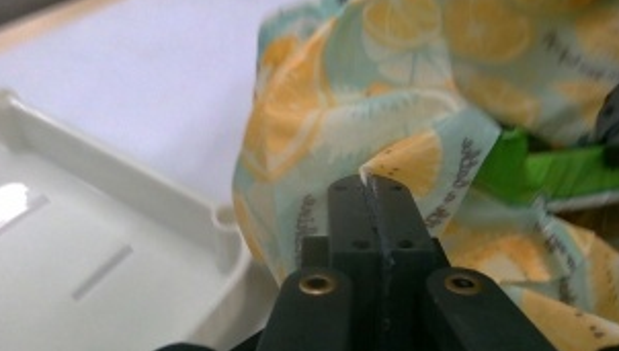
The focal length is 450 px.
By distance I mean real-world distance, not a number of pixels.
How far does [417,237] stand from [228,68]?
0.309m

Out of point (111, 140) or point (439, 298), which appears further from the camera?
point (111, 140)

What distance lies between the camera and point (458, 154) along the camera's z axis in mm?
124

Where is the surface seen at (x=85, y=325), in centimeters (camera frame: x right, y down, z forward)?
(-10.1, 6.7, 20.0)

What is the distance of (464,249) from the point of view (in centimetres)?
16.3

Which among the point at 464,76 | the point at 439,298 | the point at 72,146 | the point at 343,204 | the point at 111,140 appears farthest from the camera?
the point at 111,140

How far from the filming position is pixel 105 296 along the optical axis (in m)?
0.210

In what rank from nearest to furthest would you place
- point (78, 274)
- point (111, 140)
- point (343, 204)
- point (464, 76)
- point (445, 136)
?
point (343, 204) → point (445, 136) → point (464, 76) → point (78, 274) → point (111, 140)

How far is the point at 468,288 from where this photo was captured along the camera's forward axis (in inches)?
2.75

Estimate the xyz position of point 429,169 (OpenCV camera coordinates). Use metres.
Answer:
(0.033, -0.002, 0.123)

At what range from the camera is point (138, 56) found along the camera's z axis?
1.202 ft

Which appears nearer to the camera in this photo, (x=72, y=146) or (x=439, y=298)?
(x=439, y=298)

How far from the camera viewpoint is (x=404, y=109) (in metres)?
0.132

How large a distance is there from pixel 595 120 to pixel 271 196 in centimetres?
13.5

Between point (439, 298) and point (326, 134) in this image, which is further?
point (326, 134)

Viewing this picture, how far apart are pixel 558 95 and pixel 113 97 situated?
28.6cm

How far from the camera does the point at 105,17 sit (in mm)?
409

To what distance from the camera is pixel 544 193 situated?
0.540 feet

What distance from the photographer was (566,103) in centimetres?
17.6

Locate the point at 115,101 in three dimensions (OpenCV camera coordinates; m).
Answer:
(-0.139, -0.053, 0.322)

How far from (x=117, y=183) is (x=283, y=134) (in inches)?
5.58

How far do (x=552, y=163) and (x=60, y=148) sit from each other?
0.246 metres
